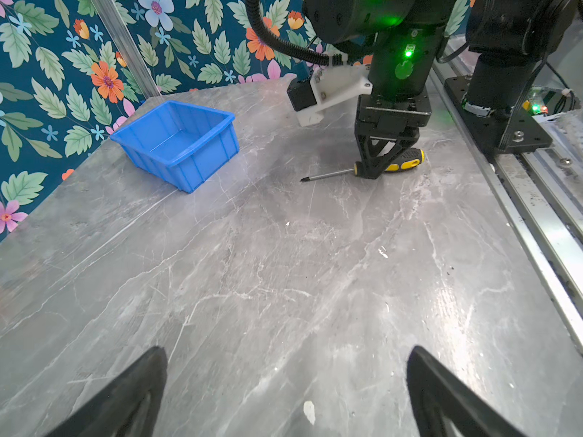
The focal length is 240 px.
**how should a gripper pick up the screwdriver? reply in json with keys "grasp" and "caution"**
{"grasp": "close the jaws across the middle of the handle", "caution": "keep the metal tip pointed away from people and don't let it roll"}

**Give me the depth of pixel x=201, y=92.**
0.688 m

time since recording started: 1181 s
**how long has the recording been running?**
it's been running for 1181 seconds.

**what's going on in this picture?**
a black robot arm has its gripper down at a yellow and black screwdriver on a grey marbled table, with a blue plastic bin nearby and floral wallpaper behind.

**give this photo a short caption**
robot arm working at a marbled grey table

